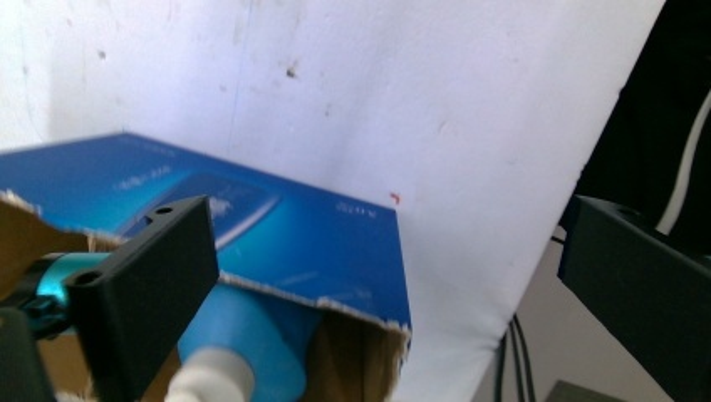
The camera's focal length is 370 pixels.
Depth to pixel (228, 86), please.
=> 30.0 cm
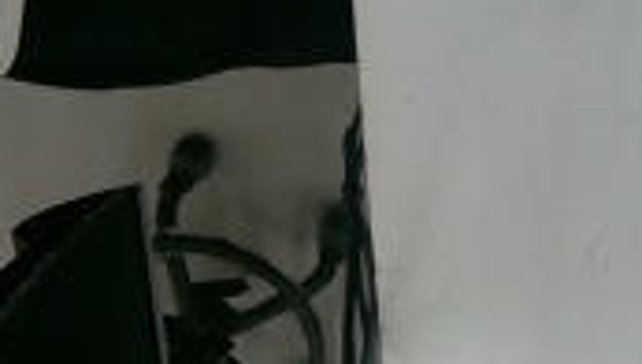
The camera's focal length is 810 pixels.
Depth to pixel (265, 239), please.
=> 127.0 cm
